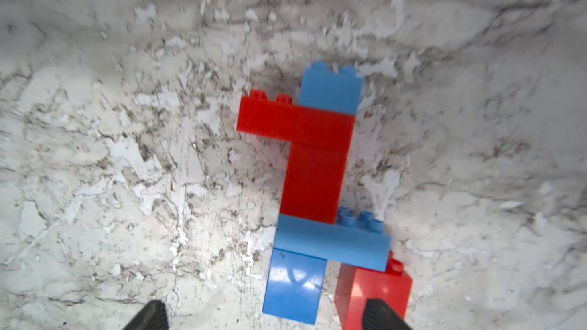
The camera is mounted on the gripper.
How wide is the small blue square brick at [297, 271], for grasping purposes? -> About 1.1 in.
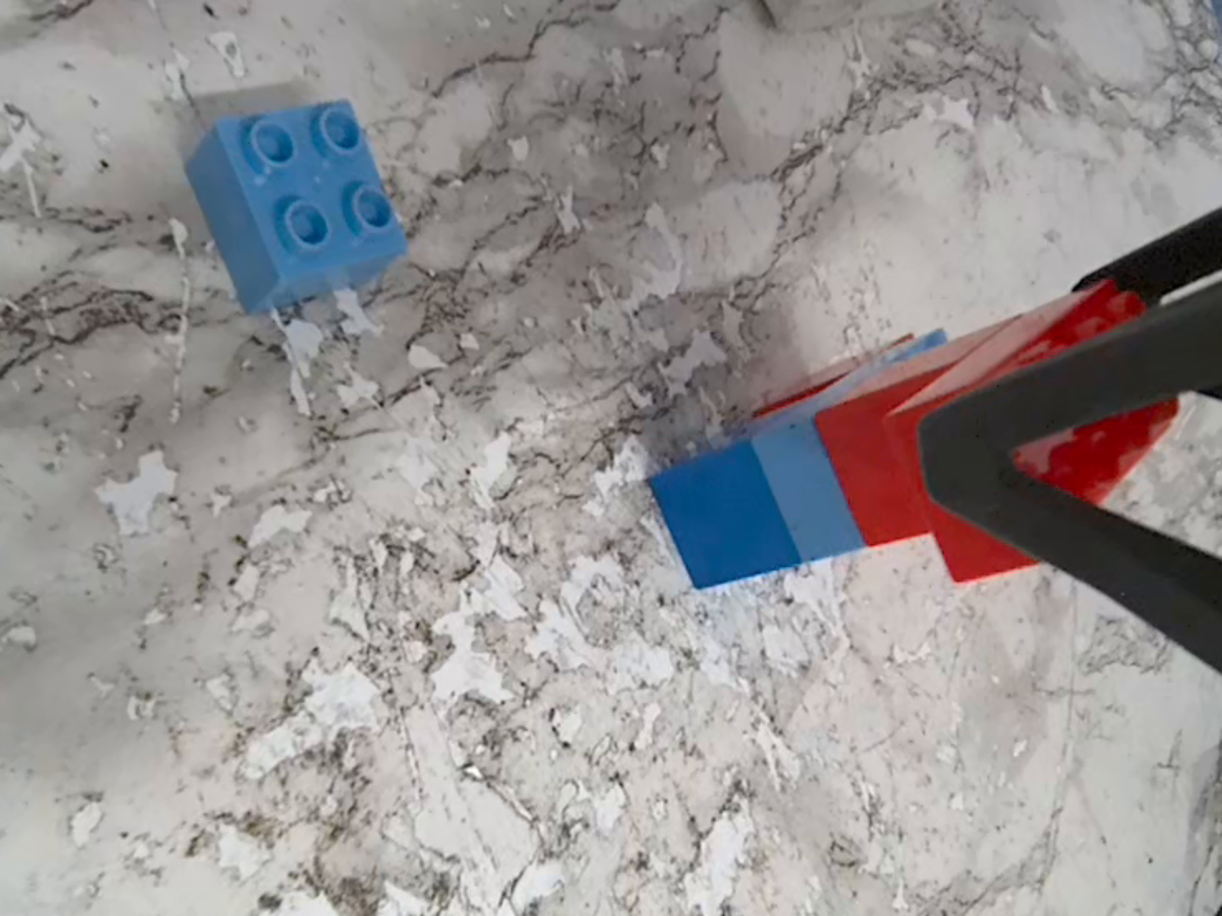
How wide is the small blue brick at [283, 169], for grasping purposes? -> About 1.4 in.
